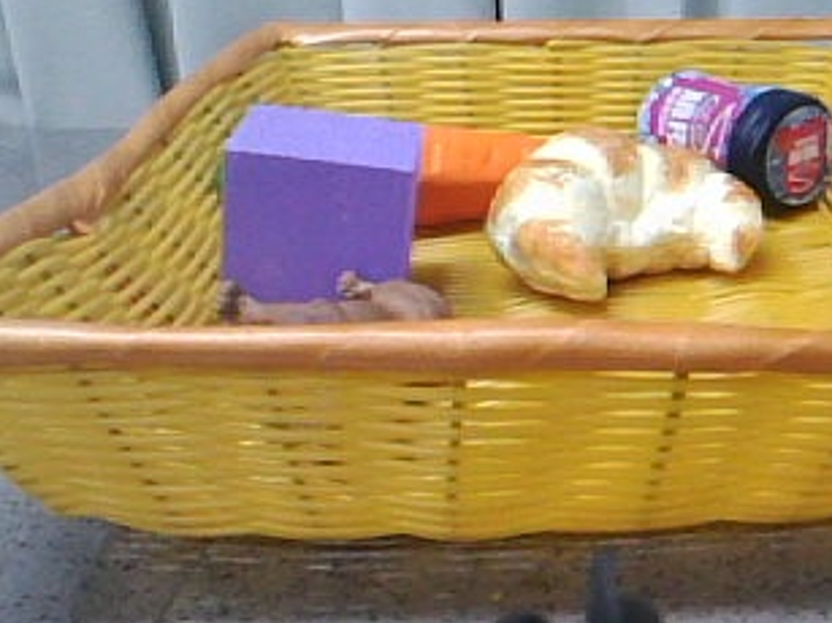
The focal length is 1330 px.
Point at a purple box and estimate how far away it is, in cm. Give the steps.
Pixel: (321, 199)
Opposite edges: (222, 198), (414, 215)
Size in pixels = sqrt((414 - 222)^2 + (215 - 198)^2) = 193 px
Real size: about 6.0 cm
Depth = focal length * real size / size in pixels = 1330 * 6.0 / 193 = 41.3 cm
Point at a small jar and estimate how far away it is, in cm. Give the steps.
Pixel: (765, 134)
Opposite edges: (665, 79), (831, 171)
Size in pixels = sqrt((831 - 665)^2 + (171 - 79)^2) = 190 px
Real size: about 8.1 cm
Depth = focal length * real size / size in pixels = 1330 * 8.1 / 190 = 56.7 cm
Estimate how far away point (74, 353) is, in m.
0.262
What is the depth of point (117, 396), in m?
0.273
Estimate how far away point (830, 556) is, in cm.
32.0
